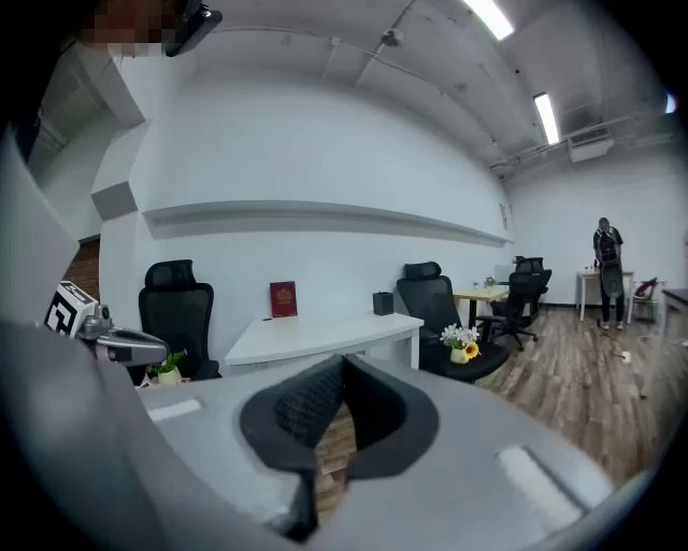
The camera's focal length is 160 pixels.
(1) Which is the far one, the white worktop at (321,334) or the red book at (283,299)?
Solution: the red book
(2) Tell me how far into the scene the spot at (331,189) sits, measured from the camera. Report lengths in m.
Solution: about 1.043 meters
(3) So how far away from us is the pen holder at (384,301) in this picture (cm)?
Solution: about 86.0 centimeters
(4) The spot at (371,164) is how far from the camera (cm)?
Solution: about 119.3 centimeters
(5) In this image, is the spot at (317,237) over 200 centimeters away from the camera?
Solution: no
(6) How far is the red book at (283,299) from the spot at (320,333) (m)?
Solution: about 0.442 meters
